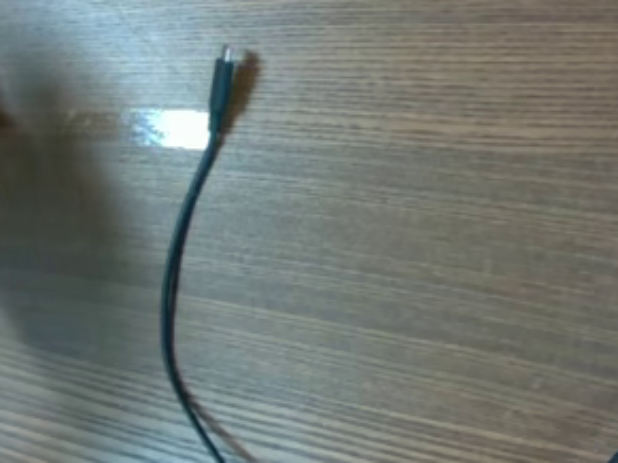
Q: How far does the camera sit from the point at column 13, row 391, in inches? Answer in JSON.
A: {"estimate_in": 15}
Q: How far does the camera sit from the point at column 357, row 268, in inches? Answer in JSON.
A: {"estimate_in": 12}
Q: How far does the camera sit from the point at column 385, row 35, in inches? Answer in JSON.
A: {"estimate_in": 12}
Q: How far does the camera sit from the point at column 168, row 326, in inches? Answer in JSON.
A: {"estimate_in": 14}
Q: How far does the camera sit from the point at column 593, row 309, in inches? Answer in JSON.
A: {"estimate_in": 11}
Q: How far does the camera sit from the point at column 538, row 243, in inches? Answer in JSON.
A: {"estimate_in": 11}
